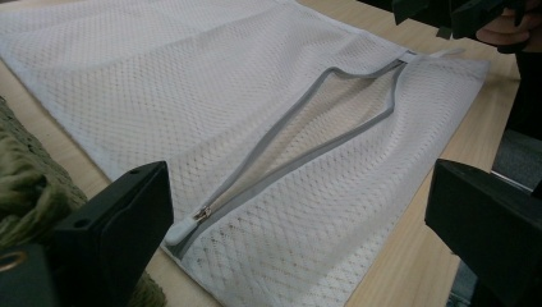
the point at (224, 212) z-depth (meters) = 0.185
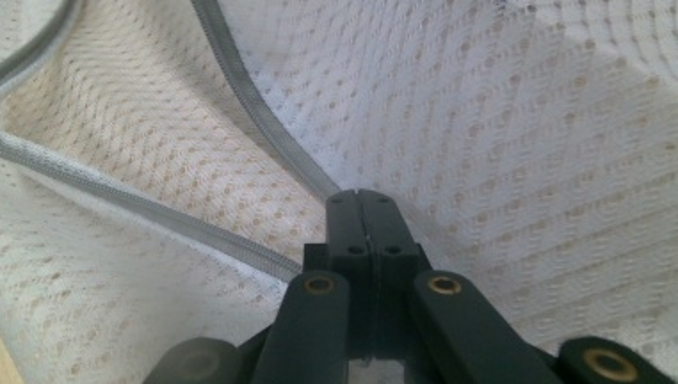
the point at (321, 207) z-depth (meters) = 0.122
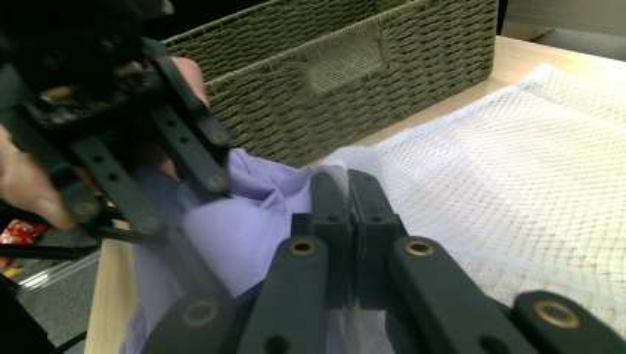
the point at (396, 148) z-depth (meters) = 0.334
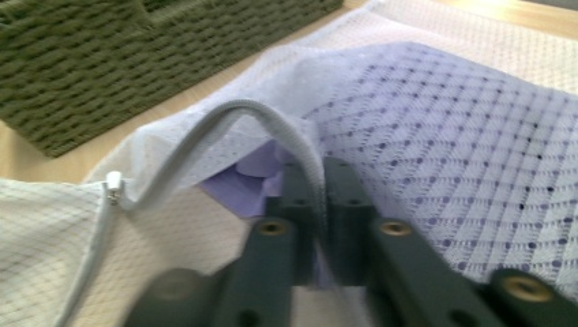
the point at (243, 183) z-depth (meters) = 0.220
